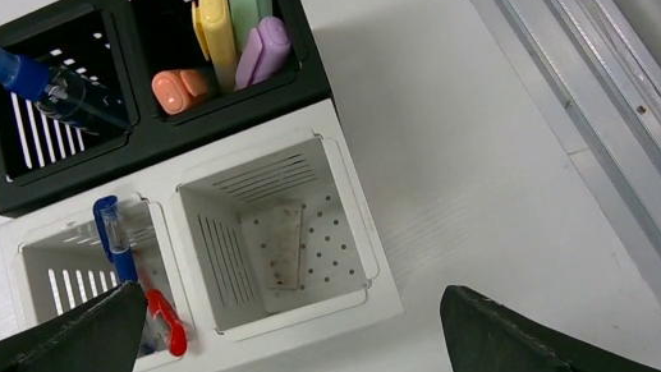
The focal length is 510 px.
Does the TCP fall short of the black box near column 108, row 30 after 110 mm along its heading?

Yes

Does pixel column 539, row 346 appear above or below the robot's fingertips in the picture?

Below

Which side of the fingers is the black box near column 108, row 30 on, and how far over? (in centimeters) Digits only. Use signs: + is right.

-10

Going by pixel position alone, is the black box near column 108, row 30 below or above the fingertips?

Above

